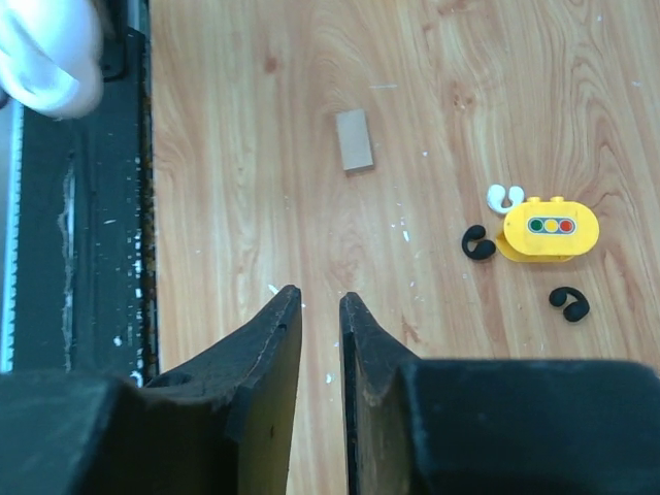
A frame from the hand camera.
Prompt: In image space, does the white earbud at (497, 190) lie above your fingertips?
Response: Yes.

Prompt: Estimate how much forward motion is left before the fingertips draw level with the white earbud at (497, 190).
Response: 6.5 inches ahead.

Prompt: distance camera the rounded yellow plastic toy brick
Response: Estimated at 12.0 inches.

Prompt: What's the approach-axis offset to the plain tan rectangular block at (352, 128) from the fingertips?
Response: About 8.8 inches, forward only.

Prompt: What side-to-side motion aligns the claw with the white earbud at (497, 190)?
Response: About 5.0 inches to the right, I think.

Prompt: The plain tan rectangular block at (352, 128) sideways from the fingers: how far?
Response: Maybe 0.7 inches to the right.

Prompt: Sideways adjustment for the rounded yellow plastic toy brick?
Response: About 6.0 inches to the right, I think.

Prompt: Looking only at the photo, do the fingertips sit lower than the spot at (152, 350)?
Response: No.

